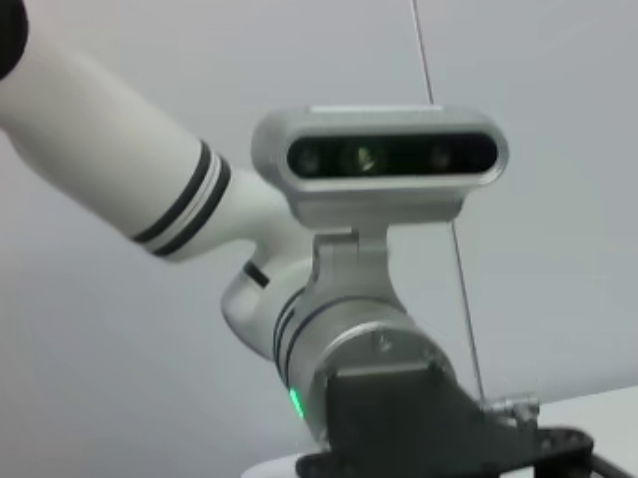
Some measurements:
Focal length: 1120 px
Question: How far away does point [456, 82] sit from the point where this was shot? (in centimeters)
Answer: Around 85.8 cm

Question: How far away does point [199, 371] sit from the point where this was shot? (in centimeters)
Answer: Around 86.6 cm

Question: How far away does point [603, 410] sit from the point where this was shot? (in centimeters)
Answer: Around 81.1 cm

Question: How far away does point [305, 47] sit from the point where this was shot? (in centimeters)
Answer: Around 85.0 cm

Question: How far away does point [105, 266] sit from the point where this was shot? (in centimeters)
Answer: Around 85.5 cm

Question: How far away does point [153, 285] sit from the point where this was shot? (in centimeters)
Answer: Around 85.8 cm

